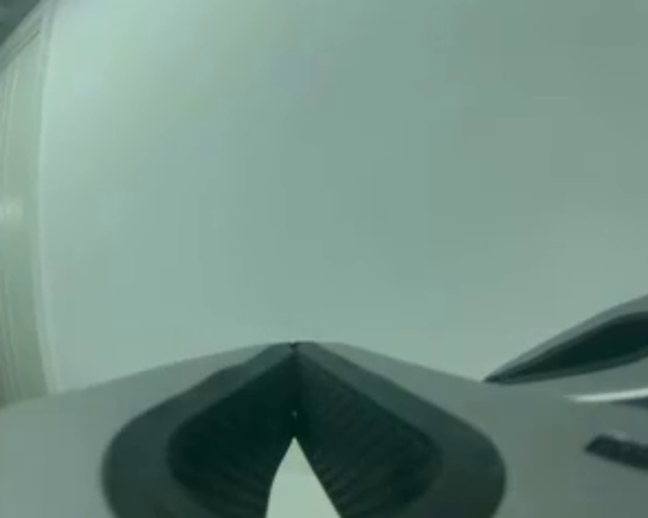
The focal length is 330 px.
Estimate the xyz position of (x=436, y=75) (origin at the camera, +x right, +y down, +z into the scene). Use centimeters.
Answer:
(12.6, -19.2, 31.5)

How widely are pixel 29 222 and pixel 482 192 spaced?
698 mm

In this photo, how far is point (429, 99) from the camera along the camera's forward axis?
1.053 feet

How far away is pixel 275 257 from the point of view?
15.15 inches

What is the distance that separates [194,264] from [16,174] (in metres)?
0.424

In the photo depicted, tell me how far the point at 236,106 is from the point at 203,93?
5.5 cm

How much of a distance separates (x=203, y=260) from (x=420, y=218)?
266mm

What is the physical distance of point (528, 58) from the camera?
0.963 ft

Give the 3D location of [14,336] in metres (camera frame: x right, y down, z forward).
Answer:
(-0.607, 0.192, 0.514)

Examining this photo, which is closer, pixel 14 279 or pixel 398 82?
pixel 398 82

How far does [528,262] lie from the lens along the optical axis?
33.5 cm

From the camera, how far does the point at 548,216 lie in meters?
0.323

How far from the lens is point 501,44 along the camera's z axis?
11.64 inches

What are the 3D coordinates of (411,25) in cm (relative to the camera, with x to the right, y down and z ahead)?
(10.6, -25.6, 30.8)

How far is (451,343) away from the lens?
36.5 centimetres

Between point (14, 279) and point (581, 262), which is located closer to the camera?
point (581, 262)

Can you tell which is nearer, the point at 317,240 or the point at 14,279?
the point at 317,240

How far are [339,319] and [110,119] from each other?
0.429 meters

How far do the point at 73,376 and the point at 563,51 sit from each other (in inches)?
34.10

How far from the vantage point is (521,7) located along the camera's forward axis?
0.925 ft

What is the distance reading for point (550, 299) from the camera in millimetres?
337
